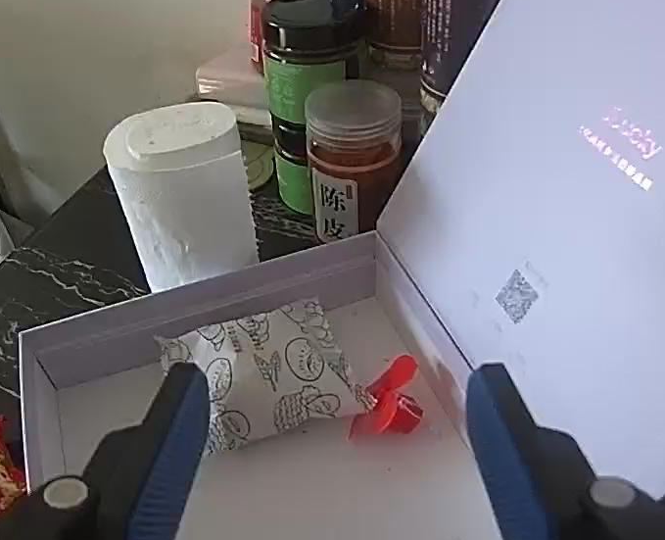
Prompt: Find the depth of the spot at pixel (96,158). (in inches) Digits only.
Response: 30.5

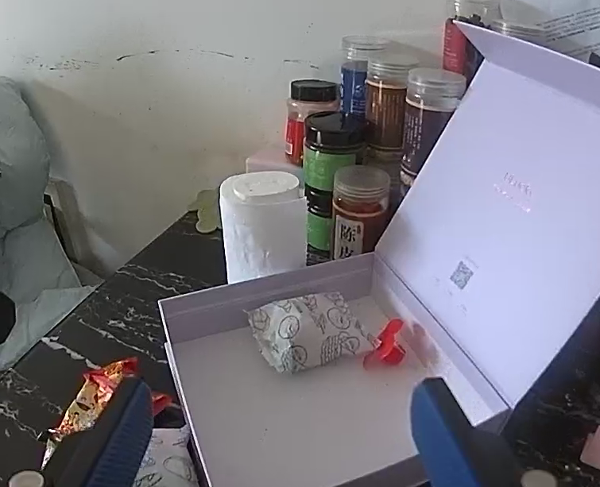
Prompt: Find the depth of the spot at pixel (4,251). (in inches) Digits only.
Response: 34.3

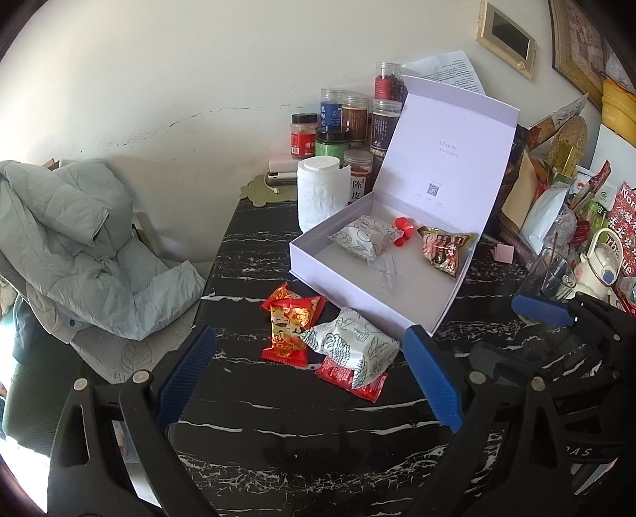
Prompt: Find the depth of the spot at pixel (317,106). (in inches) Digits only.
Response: 20.3

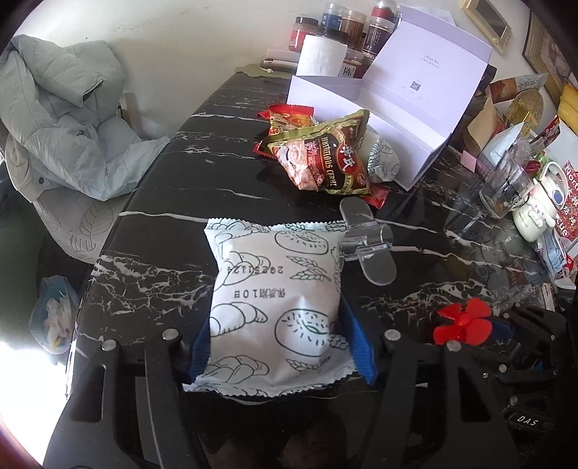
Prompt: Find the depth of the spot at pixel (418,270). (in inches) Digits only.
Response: 6.7

